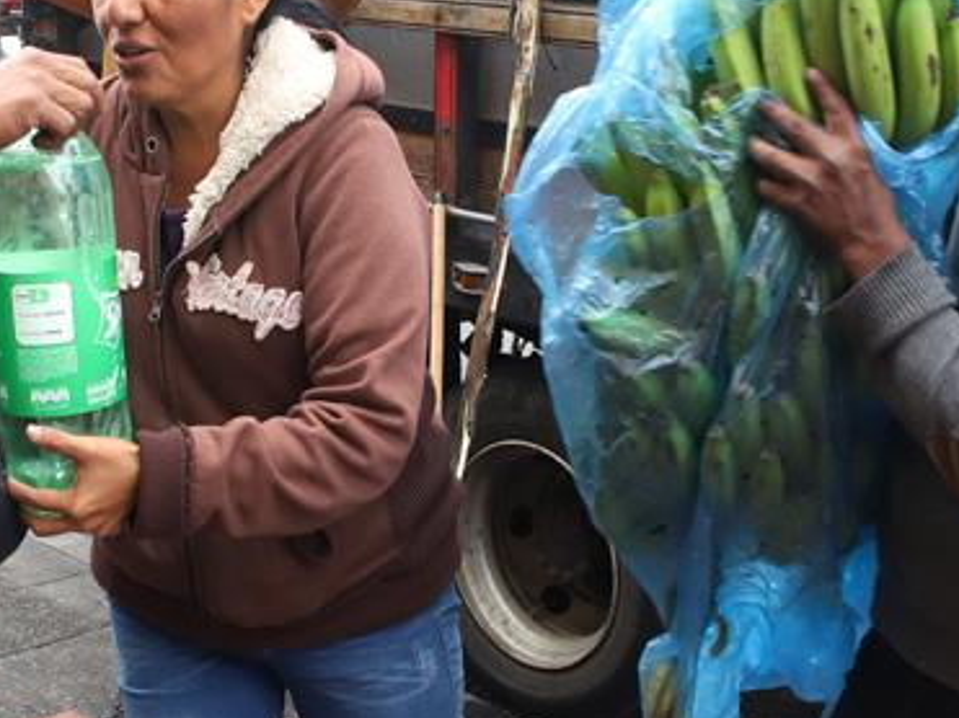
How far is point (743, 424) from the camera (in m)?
2.139
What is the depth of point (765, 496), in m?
2.168
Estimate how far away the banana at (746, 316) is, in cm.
208.0
